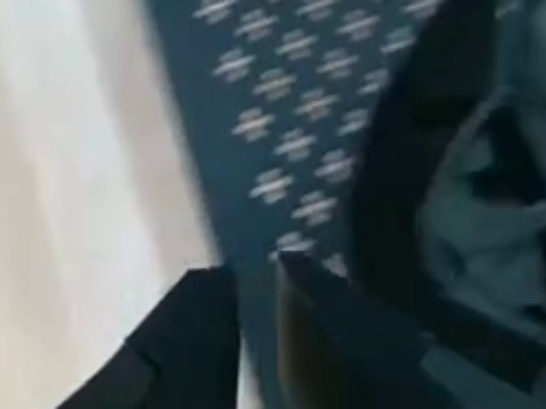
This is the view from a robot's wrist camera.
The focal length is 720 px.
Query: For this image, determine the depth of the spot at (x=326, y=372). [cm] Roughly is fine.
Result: Approximately 8 centimeters.
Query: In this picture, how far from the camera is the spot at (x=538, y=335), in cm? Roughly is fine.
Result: I'd estimate 14 centimeters.
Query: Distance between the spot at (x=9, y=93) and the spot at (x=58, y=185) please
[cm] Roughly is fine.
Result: Around 5 centimeters, point to point.
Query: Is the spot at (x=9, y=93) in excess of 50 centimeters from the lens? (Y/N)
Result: N
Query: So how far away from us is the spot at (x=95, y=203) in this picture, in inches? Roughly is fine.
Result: Roughly 13 inches from the viewpoint.
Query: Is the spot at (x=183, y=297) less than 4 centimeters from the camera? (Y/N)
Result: N
